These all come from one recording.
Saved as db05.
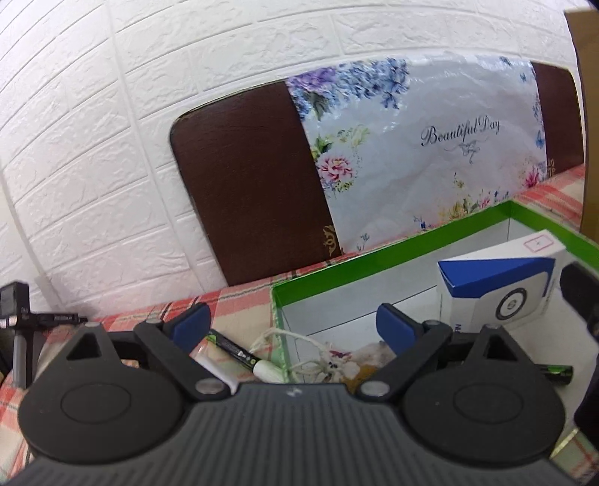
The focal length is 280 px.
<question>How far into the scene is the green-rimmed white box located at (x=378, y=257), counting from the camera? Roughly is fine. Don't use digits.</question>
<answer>Nine inches.</answer>
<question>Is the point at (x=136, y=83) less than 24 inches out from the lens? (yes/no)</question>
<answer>Yes.</answer>
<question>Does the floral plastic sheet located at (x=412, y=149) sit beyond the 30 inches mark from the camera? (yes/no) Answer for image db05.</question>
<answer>No.</answer>
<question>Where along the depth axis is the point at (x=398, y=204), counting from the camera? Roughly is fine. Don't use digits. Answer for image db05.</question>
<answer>Fourteen inches.</answer>
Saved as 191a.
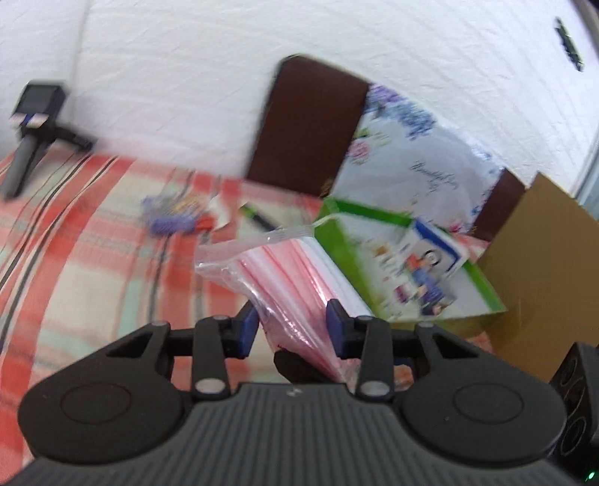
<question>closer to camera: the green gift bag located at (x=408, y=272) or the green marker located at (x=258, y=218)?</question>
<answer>The green gift bag.</answer>
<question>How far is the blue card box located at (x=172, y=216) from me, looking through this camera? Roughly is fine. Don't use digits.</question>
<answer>Twelve inches.</answer>
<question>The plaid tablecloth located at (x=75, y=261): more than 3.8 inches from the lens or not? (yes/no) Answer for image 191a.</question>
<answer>Yes.</answer>
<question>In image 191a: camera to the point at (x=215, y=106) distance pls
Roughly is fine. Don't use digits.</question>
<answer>Seventeen inches.</answer>
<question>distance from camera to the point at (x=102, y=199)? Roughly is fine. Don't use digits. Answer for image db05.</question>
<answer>Fourteen inches.</answer>
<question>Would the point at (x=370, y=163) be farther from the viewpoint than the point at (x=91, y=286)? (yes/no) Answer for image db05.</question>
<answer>No.</answer>
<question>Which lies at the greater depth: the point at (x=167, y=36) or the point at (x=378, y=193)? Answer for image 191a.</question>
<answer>The point at (x=378, y=193).</answer>
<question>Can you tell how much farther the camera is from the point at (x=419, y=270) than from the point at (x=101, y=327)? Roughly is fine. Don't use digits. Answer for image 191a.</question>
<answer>Seven inches.</answer>
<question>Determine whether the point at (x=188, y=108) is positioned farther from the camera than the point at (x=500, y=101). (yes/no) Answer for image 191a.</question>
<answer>No.</answer>
